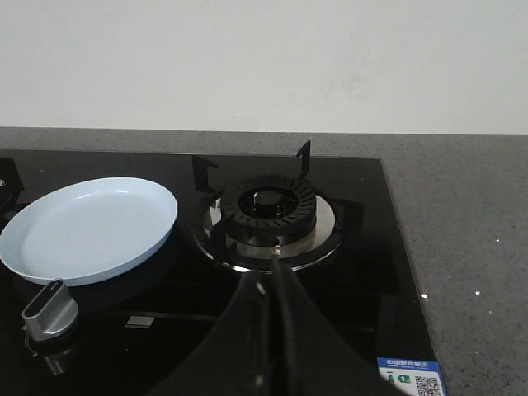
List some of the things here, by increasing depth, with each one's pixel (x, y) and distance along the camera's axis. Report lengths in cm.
1. black gas stove: [293, 275], 10.8 cm
2. white oval plate: [96, 230], 46.5 cm

